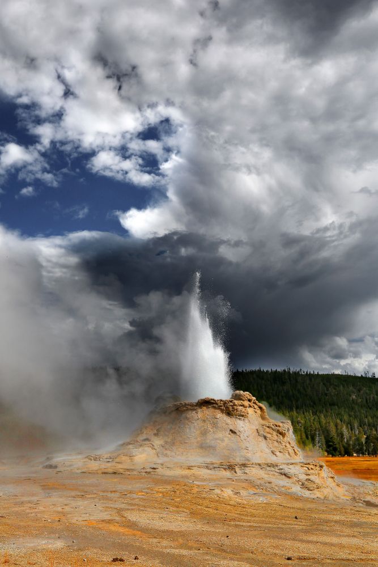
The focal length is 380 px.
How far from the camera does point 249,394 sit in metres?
37.3

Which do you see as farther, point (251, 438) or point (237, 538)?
point (251, 438)

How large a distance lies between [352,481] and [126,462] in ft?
80.3

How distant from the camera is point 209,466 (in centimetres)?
2725

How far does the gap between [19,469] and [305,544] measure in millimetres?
28760

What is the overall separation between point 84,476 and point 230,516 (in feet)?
43.9

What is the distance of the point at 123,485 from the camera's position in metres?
22.7

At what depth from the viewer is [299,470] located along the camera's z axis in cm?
2633

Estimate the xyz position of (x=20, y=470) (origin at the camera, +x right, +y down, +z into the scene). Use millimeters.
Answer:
(-13830, 15389, 31422)

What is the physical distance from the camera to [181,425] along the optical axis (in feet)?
111

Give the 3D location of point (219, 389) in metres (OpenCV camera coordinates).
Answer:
(3.46, 12.00, 43.19)

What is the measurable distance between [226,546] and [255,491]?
13.1 metres

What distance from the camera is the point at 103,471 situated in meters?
26.8

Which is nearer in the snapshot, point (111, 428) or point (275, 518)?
point (275, 518)

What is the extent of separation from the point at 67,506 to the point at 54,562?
30.3 feet

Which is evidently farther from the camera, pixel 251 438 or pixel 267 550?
pixel 251 438

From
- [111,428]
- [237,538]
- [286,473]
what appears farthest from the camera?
[111,428]

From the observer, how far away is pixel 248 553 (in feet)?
32.6

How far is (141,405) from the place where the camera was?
169 feet

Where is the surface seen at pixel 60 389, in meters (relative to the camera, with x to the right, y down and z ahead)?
(-20.50, 16.92, 61.22)

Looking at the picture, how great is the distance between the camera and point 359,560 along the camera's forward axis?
31.2 feet

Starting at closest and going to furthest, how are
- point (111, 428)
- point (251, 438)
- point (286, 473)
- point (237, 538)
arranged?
point (237, 538) < point (286, 473) < point (251, 438) < point (111, 428)

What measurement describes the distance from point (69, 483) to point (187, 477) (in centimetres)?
749
